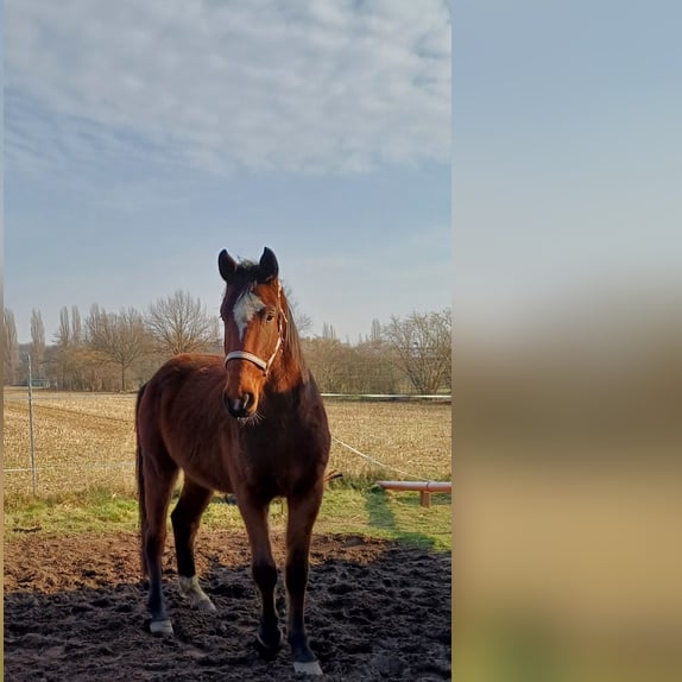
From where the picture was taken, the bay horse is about 13.9 ft away.
